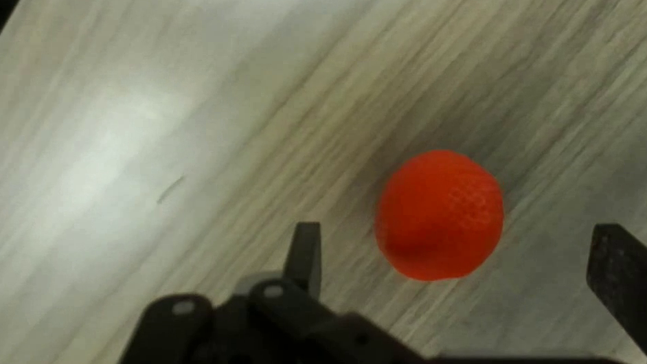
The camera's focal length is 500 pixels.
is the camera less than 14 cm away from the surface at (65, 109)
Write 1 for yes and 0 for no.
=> 0
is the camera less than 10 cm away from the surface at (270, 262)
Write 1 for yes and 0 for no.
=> 0
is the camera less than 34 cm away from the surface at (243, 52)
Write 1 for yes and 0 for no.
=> 1
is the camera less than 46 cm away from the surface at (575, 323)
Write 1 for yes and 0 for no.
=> 1
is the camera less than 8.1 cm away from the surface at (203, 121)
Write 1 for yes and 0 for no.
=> 0
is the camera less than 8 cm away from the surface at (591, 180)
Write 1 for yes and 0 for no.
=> 0
